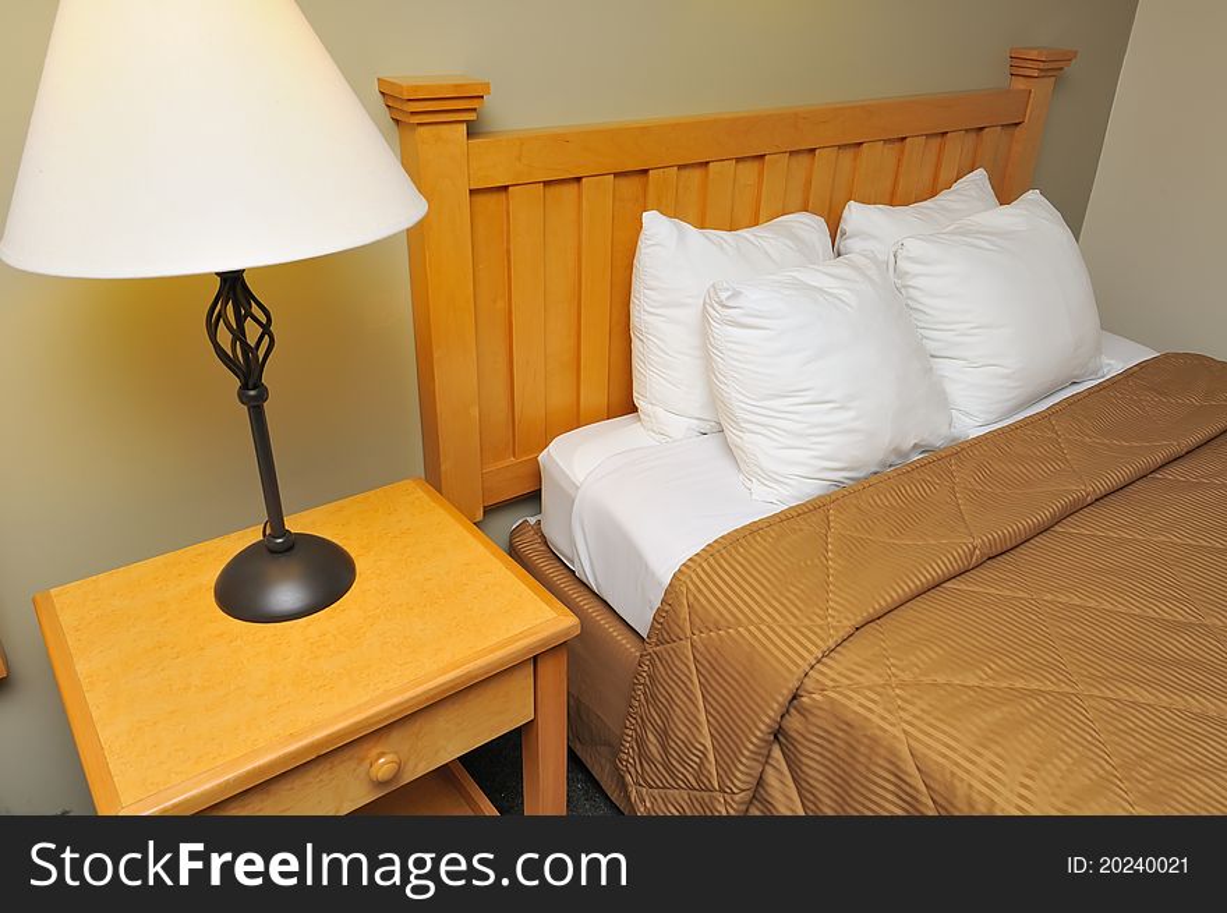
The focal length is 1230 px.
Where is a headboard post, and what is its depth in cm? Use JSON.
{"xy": [442, 276], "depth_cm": 208.9}
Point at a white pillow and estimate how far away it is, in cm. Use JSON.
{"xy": [819, 377], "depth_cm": 209.9}
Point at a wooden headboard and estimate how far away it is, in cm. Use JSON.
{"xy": [580, 237], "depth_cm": 226.1}
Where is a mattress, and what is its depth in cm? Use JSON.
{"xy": [669, 501], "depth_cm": 211.0}
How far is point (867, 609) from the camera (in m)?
1.84
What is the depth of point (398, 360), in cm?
217.8
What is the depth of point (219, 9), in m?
1.48
